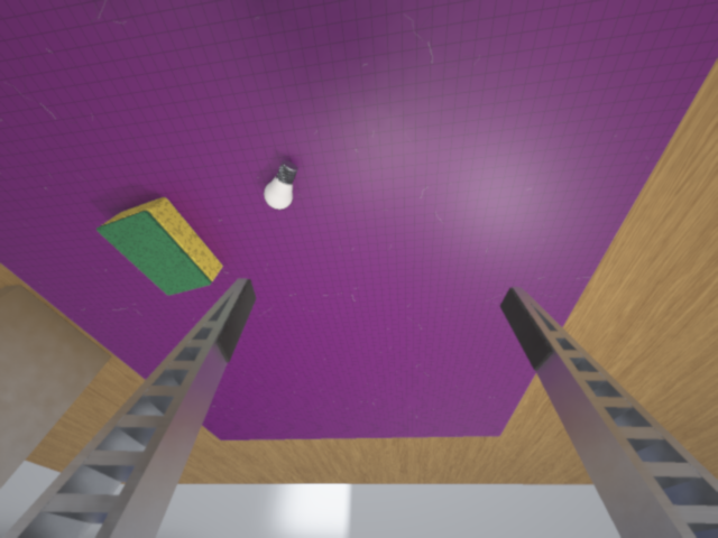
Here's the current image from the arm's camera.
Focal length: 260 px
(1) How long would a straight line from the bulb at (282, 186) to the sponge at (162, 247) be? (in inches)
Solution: about 6 inches
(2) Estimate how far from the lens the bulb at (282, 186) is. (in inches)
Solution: about 10 inches
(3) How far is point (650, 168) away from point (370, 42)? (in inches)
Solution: about 12 inches
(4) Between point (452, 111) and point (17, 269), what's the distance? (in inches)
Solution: about 23 inches
